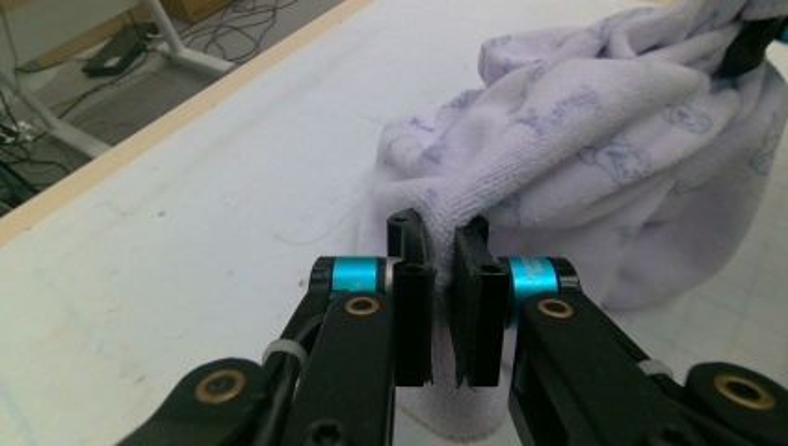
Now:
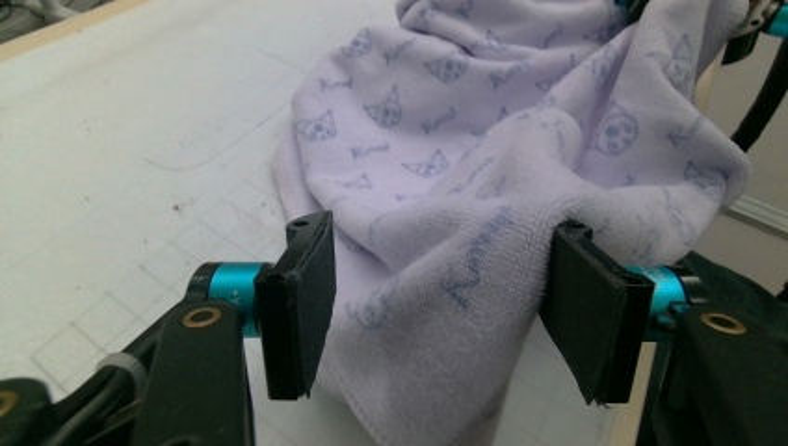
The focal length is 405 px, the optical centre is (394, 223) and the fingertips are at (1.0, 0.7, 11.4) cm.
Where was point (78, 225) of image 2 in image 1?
[225, 299]
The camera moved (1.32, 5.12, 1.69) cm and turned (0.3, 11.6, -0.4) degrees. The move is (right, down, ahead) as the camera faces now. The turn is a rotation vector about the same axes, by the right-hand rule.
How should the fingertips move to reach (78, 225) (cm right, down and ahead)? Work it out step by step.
Same point in image 1: (225, 299)
Lens distortion: small
With the camera's turn undone = (225, 299) rotated by (-0.3, -11.6, 0.4) degrees = (117, 309)
Parallax in y = 309 − 225 = 84 px
Pixels from centre = 309 − 223 = 86 px
Depth = (focal length × move down − pixels from centre × move ahead) ÷ parallax = (405 × 5.12 − 86 × 1.69) ÷ 84 = (2073.6 − 145.34) ÷ 84 = 1928.26 ÷ 84 = 23.0 cm
Right of the camera ≈ -18.2 cm
Down from the camera ≈ 0.1 cm
From the fingertips = (right, down, depth) − fingertips = (-18.2, 0.1, 23.0) − (1.0, 0.7, 11.4) = (-19.2, -0.6, 11.6) cm
Would the fingertips close on that exact spot? no
